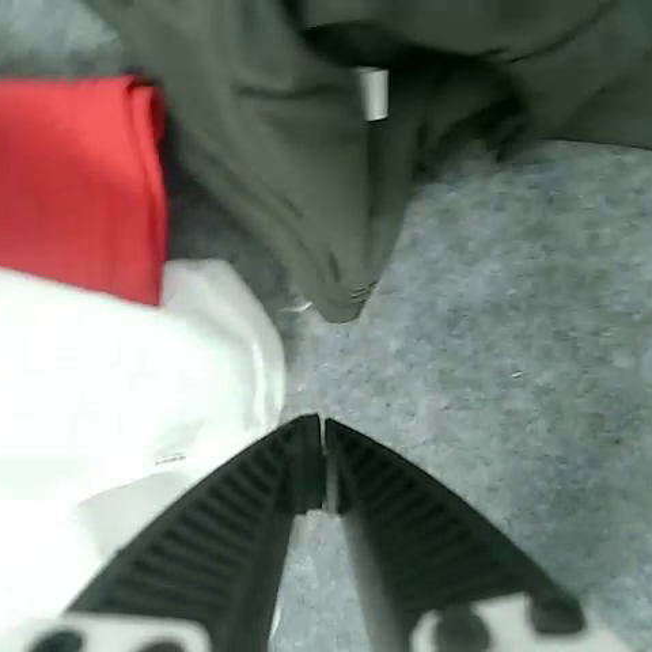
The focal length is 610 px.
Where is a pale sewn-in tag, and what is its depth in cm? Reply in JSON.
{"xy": [372, 93], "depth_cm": 17.3}
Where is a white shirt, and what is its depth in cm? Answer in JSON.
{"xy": [63, 394], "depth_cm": 15.2}
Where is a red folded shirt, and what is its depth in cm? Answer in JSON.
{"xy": [41, 178], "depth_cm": 18.1}
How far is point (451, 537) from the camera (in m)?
0.095
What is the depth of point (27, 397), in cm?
14.8
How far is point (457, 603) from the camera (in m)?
0.082
